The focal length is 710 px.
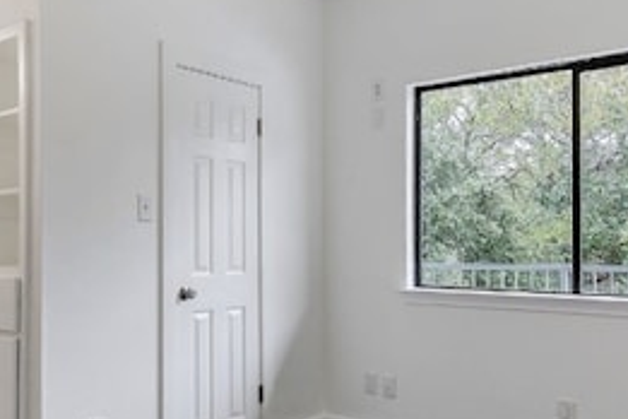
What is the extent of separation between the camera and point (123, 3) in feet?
10.6

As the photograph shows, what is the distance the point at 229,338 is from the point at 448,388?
1.22 m

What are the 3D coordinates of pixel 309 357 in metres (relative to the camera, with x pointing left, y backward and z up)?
(0.04, -4.32, -0.90)

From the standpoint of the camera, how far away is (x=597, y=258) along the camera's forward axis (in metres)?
3.57

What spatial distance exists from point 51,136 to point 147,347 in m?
1.08

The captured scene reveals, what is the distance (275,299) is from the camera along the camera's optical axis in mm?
4067

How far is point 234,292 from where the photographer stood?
3.79 metres

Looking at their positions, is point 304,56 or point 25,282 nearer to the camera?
point 25,282

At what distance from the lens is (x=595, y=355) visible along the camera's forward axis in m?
3.45

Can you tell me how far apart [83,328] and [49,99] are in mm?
988

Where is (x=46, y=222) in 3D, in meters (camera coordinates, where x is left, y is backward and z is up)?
(1.12, -2.87, -0.05)

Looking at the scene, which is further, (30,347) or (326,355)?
(326,355)

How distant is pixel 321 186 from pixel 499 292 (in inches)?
49.8

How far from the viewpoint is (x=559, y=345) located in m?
3.56

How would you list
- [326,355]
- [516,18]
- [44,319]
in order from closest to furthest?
[44,319] → [516,18] → [326,355]

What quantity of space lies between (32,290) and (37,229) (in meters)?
0.25

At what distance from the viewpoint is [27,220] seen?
290 cm

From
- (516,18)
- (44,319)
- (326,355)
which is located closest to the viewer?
(44,319)

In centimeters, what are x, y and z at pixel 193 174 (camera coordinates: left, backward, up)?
(63, -358, 18)

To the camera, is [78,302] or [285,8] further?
[285,8]

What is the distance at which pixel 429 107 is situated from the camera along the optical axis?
4165 mm

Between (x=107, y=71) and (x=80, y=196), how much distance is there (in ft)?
1.94

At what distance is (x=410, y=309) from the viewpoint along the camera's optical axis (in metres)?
4.07
